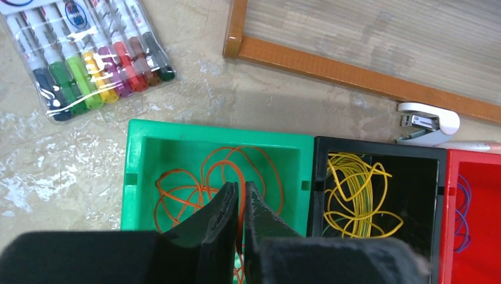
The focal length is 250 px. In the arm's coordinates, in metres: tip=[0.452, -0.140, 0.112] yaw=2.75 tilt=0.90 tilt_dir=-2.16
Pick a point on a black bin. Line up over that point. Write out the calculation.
Black bin: pixel (414, 177)
Where the gripper would land: (221, 175)
Offset right in the image ≈ 0.162 m
Offset up in the image ≈ 0.000 m
Image right, in the arm's axes = (cos(yaw), sin(yaw)) = (cos(2.75), sin(2.75)) = (-0.924, 0.382)
Image up, in the arm's axes = (-sin(yaw), cos(yaw)) = (-0.382, -0.924)
Move = offset right × image right + offset up × image up = 0.162 × (-0.924, 0.382) + 0.000 × (-0.382, -0.924) = (-0.150, 0.062) m
Goal = tip + move = (0.452, -0.140) + (-0.150, 0.062) = (0.302, -0.078) m
Length of the move = √((-0.150)² + 0.062²) = 0.162 m
Lined up already (within 0.02 m)? 0.162 ≥ 0.02, so no
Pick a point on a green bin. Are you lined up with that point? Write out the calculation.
Green bin: pixel (142, 177)
Where the gripper would land: (221, 175)
Offset right in the image ≈ -0.057 m
Offset up in the image ≈ 0.005 m
Image right, in the arm's axes = (cos(yaw), sin(yaw)) = (cos(2.75), sin(2.75)) = (-0.924, 0.382)
Image up, in the arm's axes = (-sin(yaw), cos(yaw)) = (-0.382, -0.924)
Move = offset right × image right + offset up × image up = -0.057 × (-0.924, 0.382) + 0.005 × (-0.382, -0.924) = (0.051, -0.026) m
Goal = tip + move = (0.452, -0.140) + (0.051, -0.026) = (0.503, -0.166) m
Length of the move = √(0.051² + (-0.026)²) = 0.057 m
Lined up (within 0.02 m)? 0.057 ≥ 0.02, so no
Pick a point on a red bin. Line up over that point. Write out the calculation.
Red bin: pixel (478, 236)
Where the gripper would land: (221, 175)
Offset right in the image ≈ 0.281 m
Offset up in the image ≈ -0.069 m
Image right, in the arm's axes = (cos(yaw), sin(yaw)) = (cos(2.75), sin(2.75)) = (-0.924, 0.382)
Image up, in the arm's axes = (-sin(yaw), cos(yaw)) = (-0.382, -0.924)
Move = offset right × image right + offset up × image up = 0.281 × (-0.924, 0.382) + (-0.069) × (-0.382, -0.924) = (-0.233, 0.171) m
Goal = tip + move = (0.452, -0.140) + (-0.233, 0.171) = (0.219, 0.031) m
Length of the move = √((-0.233)² + 0.171²) = 0.289 m
Lined up already (within 0.02 m)? 0.289 ≥ 0.02, so no
